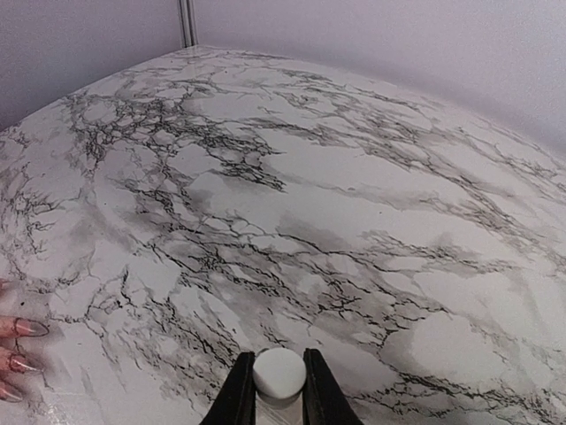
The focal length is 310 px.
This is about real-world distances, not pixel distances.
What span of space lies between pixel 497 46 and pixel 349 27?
25.4 cm

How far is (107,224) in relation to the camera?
221 mm

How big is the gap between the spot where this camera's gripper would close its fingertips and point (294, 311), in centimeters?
7.4

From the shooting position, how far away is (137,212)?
0.231 metres

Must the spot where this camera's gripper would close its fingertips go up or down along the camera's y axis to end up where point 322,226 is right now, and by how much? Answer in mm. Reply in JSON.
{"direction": "up", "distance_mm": 40}

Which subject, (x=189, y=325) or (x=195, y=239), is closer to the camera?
(x=189, y=325)

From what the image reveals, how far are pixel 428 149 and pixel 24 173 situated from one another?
477 millimetres

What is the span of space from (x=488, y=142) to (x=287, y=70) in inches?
13.17

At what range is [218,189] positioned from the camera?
0.817 feet

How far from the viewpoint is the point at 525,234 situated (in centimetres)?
20.1

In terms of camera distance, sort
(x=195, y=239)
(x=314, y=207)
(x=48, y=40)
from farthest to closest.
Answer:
(x=48, y=40), (x=314, y=207), (x=195, y=239)

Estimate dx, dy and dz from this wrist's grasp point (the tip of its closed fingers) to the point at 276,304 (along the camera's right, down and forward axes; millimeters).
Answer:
(-1, 3, 77)

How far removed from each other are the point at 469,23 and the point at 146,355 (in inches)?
20.94

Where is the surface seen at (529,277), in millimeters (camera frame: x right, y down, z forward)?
(190, 51, 170)

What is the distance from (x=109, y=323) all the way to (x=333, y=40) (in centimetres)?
54.8

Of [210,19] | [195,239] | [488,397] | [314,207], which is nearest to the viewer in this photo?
[488,397]

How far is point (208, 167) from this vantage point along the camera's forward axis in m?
0.272

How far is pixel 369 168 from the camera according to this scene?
0.876 feet

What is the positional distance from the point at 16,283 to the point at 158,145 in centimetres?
20.0

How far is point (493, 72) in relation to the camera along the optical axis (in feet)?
1.120

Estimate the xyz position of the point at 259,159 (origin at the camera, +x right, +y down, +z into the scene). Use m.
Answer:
(-0.015, -0.046, 0.279)

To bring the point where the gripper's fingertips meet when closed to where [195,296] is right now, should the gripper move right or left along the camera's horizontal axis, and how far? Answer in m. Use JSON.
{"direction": "left", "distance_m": 0.050}

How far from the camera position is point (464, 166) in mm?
270

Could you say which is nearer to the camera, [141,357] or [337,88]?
[141,357]

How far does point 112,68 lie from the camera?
1.984 ft

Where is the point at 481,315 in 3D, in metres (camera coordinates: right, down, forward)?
(0.130, 0.067, 0.154)

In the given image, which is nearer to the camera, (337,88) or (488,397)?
(488,397)
